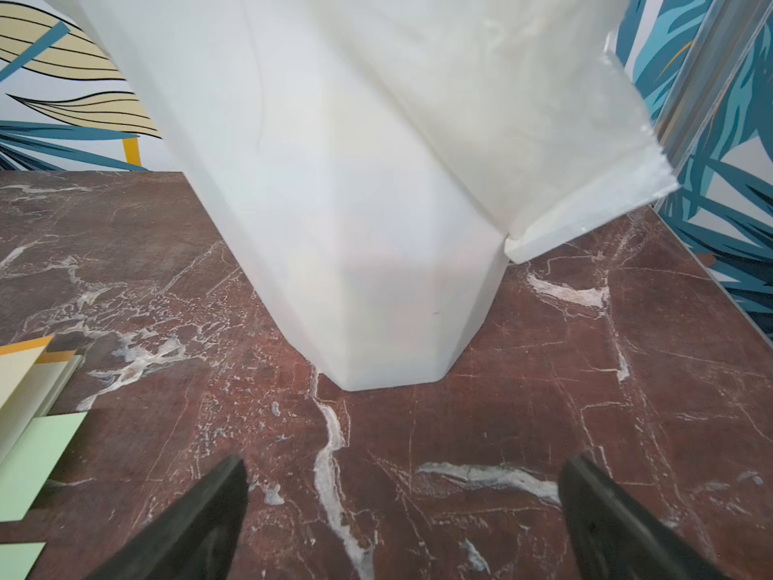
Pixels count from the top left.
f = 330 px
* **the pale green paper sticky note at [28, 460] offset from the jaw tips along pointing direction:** 6 cm
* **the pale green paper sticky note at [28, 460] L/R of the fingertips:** left
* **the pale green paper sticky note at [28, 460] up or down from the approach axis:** down
